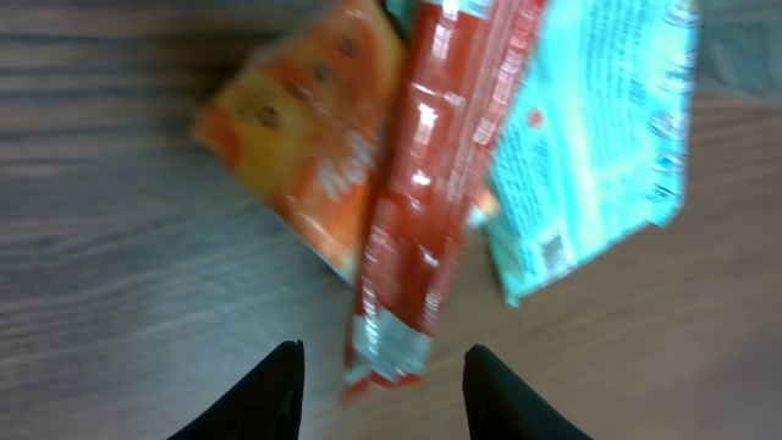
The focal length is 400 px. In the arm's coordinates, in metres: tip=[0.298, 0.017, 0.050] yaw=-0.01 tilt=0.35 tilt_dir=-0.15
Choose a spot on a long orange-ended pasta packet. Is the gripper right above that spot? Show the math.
Long orange-ended pasta packet: pixel (473, 36)
Spot straight below the gripper: (359, 304)
Offset right in the picture: about 0.028 m
Offset up in the picture: about 0.070 m
Picture right, in the arm's axes = (cos(yaw), sin(yaw)) = (cos(-0.01), sin(-0.01)) = (1.000, -0.010)
Picture up, in the arm's axes = (-sin(yaw), cos(yaw)) = (0.010, 1.000)
Move = offset right * picture right + offset up * picture up = 0.028 * (1.000, -0.010) + 0.070 * (0.010, 1.000) = (0.029, 0.070) m
Goal = tip + move = (0.298, 0.017) + (0.029, 0.070) = (0.327, 0.087) m
Length of the move = sqrt(0.029^2 + 0.070^2) = 0.076 m
Lined up (within 0.02 m)? 0.076 >= 0.02, so no
